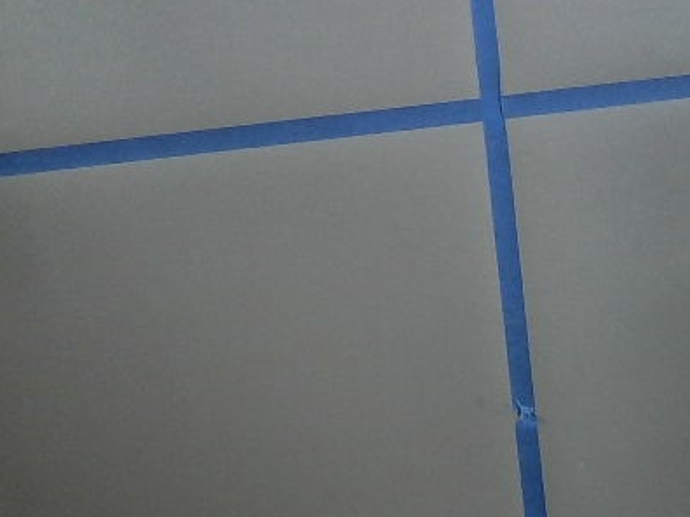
The camera sees the surface at [155, 402] at a depth of 36.1 centimeters.
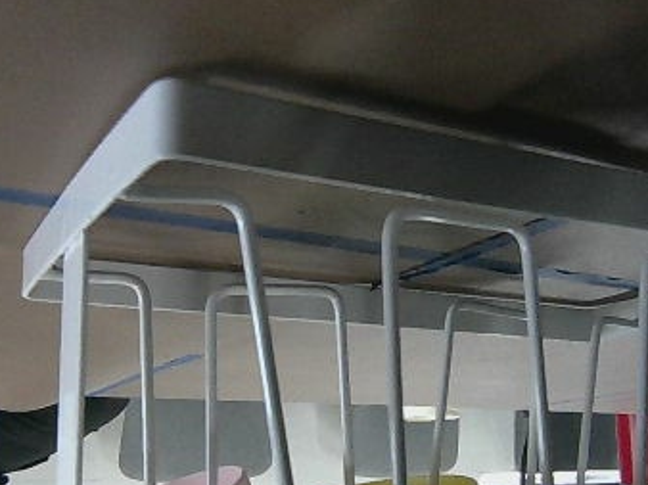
The camera sees the surface at [234, 200] at a depth of 18.7 centimeters.
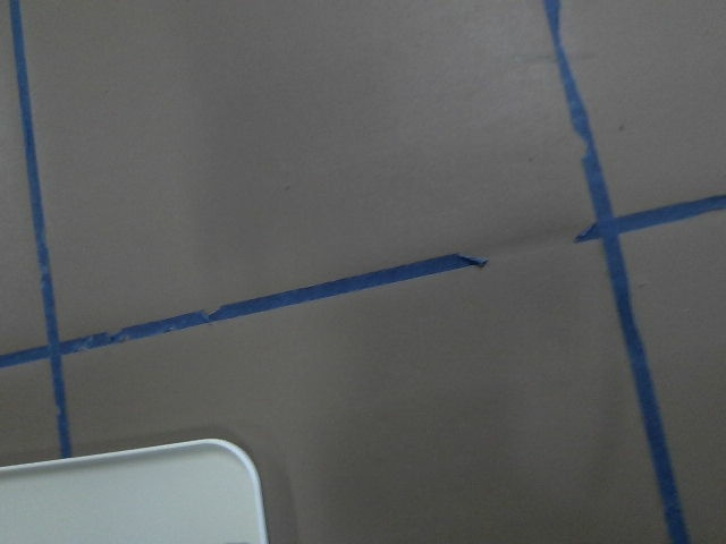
The camera sees the surface at [389, 202] at a depth of 34.7 centimeters.
